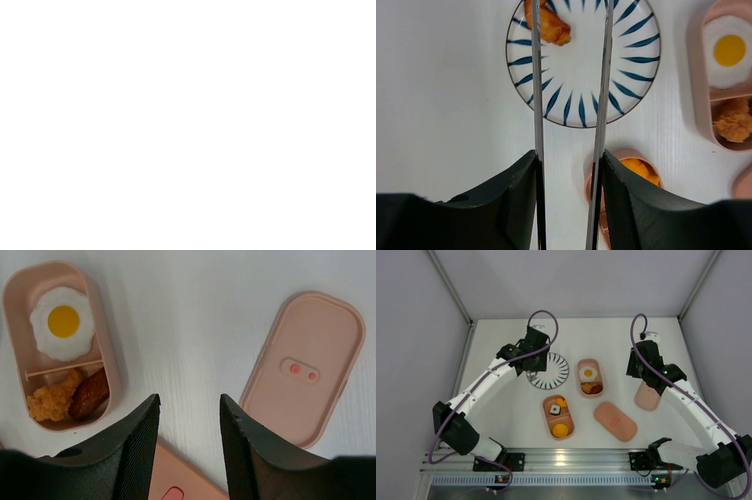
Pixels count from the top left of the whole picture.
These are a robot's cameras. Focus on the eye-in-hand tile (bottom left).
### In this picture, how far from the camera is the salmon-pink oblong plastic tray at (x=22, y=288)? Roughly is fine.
Close to 32 centimetres.

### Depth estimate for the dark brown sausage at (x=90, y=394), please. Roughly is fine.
The camera is 32 centimetres from the dark brown sausage at (x=90, y=394).

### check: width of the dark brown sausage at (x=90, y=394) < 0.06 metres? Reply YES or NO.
YES.

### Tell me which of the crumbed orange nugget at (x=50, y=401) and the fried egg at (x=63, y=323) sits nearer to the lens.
The crumbed orange nugget is nearer the lens.

